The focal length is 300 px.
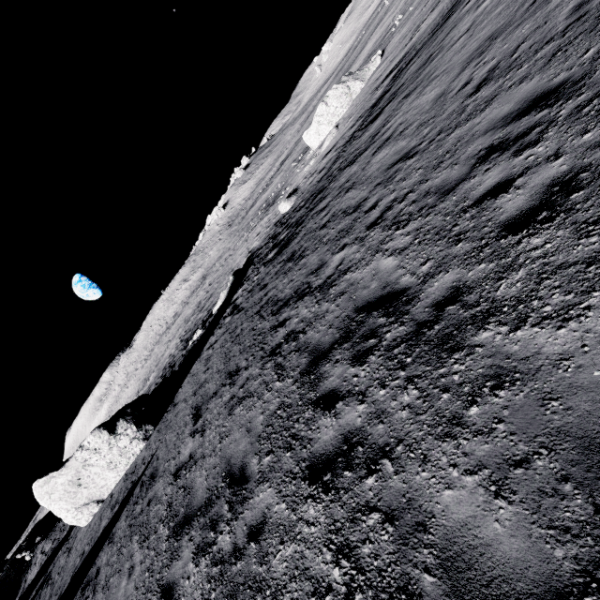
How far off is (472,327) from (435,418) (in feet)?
3.73

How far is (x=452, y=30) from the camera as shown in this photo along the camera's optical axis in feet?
41.2

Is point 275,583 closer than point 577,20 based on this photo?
Yes

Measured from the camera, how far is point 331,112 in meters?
26.9

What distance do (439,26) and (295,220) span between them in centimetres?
1190

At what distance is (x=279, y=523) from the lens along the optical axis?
3.91 meters

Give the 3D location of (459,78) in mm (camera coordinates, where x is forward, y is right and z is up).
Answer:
(8844, 4712, 6536)

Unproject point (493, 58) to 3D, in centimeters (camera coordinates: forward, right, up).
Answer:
(764, 493, 615)

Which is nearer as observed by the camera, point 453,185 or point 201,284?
point 453,185

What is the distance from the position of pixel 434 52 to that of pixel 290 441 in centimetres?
1651

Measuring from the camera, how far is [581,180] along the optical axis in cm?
345

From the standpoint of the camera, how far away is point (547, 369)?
2582 millimetres

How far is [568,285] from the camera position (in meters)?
2.87

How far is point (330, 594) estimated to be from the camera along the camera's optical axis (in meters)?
2.84

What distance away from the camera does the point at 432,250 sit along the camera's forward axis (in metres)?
4.99

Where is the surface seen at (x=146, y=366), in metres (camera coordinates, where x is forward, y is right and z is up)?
(63.09, -32.24, -13.90)

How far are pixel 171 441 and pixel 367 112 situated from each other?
1992cm

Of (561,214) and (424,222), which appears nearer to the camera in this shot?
(561,214)

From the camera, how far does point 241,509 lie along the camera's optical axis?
4746mm

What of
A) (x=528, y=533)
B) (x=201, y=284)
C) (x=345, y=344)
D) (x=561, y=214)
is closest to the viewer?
(x=528, y=533)

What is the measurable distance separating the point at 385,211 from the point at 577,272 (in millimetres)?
5057

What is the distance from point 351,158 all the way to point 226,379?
38.2 ft

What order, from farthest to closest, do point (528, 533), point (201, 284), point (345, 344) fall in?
point (201, 284), point (345, 344), point (528, 533)
